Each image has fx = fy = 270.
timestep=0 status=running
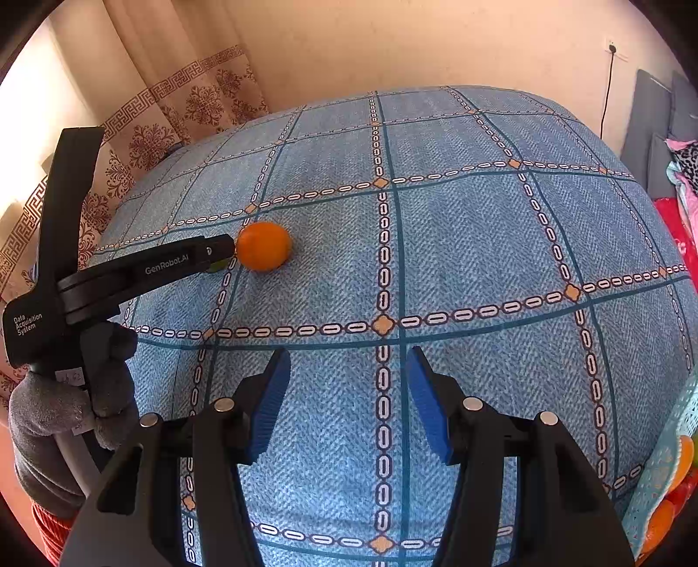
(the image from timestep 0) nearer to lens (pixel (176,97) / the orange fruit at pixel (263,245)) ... The orange fruit at pixel (263,245)
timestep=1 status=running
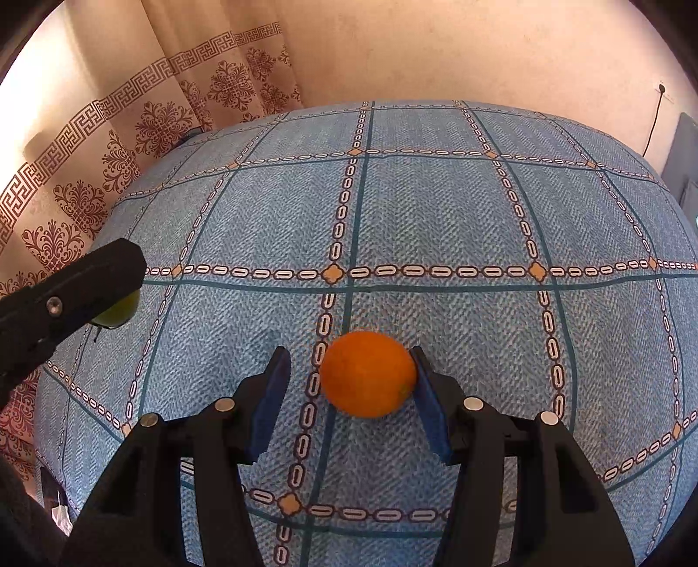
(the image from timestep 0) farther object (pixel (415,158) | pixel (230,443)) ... Pixel (415,158)
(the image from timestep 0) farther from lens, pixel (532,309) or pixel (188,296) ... Pixel (188,296)
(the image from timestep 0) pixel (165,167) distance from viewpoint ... 400 mm
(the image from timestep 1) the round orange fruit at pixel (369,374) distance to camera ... 99 mm
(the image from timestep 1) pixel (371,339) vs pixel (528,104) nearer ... Pixel (371,339)
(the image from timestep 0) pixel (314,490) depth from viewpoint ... 112 mm
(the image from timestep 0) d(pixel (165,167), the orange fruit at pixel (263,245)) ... 422 mm
